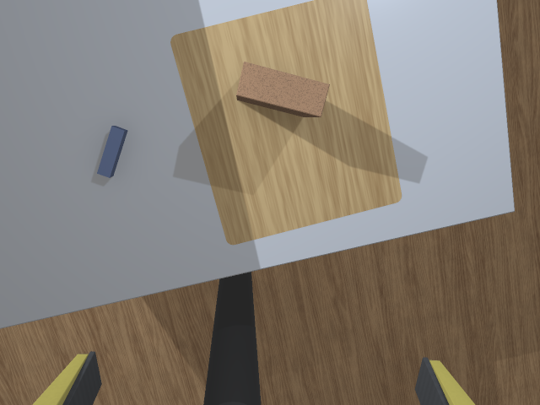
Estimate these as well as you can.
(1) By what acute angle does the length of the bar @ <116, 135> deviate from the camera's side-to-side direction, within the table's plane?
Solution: 69 degrees
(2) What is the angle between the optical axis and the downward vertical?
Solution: 12 degrees
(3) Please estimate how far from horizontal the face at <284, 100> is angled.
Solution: 0 degrees
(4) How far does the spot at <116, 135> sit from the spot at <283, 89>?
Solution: 8.9 inches
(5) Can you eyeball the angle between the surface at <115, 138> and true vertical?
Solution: 90 degrees
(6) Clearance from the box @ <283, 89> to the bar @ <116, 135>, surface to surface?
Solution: 5.6 inches
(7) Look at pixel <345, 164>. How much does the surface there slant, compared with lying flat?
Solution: 0 degrees
